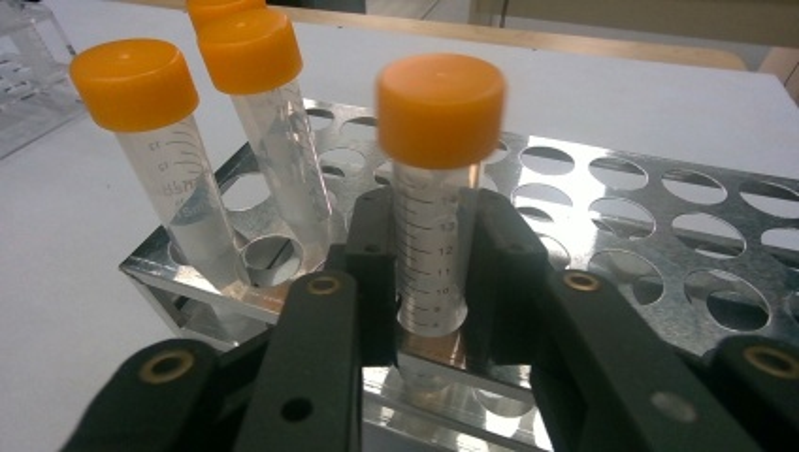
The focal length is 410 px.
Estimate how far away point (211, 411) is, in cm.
5.8
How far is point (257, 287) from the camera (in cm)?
11.0
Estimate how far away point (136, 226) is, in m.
0.23
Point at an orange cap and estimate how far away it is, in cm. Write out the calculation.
Position in the image: (130, 80)
Endpoints: (85, 103), (185, 65)
Size in the image = √((185 - 85)² + (103 - 65)²) = 107 px
Physical size ≈ 2.0 cm
Depth = focal length · physical size / size in the image = 410 · 2.0 / 107 = 7.7 cm
